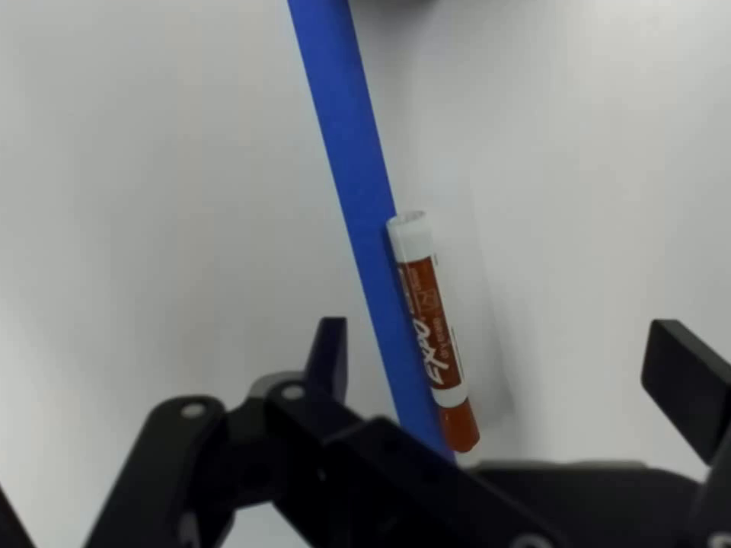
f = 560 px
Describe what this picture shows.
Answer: A white and reddish-brown Expo marker lies beside a blue strip on a pale surface, with parts of a black gripper in the foreground.
So how far away from us is the table at column 126, row 189 in this picture in centimeters?
Answer: 25.8 cm
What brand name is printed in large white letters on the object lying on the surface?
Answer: The large white letters spell EXPO.
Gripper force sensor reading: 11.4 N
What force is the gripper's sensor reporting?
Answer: The gripper force sensor reports 11.4 N.
